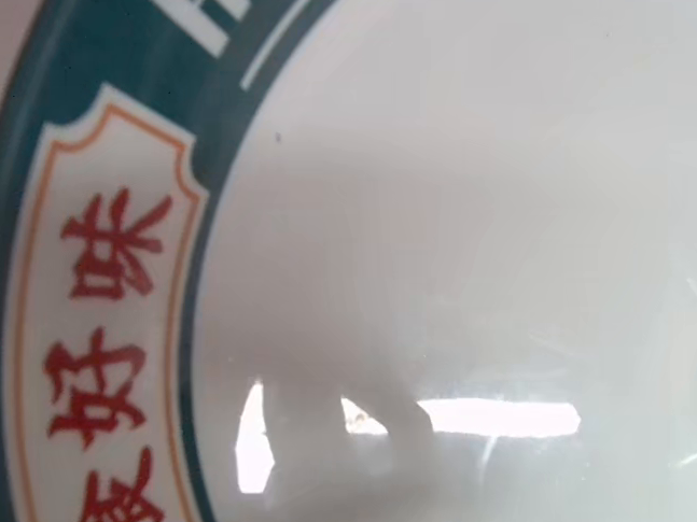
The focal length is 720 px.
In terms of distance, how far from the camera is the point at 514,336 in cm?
12.1

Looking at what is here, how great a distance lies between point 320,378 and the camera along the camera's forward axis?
0.111 metres

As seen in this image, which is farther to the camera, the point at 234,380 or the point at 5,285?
the point at 234,380

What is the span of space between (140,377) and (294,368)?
2.3 centimetres

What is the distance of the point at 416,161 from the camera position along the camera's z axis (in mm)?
110

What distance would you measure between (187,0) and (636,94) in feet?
0.249

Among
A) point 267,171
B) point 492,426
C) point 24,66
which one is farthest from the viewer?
point 492,426

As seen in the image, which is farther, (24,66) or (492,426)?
(492,426)

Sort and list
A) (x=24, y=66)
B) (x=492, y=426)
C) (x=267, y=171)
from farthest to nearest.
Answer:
1. (x=492, y=426)
2. (x=267, y=171)
3. (x=24, y=66)

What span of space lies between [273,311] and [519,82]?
51 millimetres

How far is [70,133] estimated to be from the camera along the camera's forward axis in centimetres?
8.4

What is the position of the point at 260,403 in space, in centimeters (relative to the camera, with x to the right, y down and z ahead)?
(-1.3, 2.0, 10.8)

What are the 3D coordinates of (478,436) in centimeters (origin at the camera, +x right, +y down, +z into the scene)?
(2.3, 2.9, 12.2)

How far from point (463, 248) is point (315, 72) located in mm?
35

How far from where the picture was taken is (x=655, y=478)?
139mm

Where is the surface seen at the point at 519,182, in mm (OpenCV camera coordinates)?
(28, -12, 117)

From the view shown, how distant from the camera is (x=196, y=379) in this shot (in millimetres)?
103

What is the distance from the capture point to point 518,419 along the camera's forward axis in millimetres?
124

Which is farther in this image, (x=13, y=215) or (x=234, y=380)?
(x=234, y=380)

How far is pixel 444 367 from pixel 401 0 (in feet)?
0.174

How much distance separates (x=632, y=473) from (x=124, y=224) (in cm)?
10.4

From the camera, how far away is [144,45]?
3.38 inches

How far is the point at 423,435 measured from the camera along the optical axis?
4.67 inches
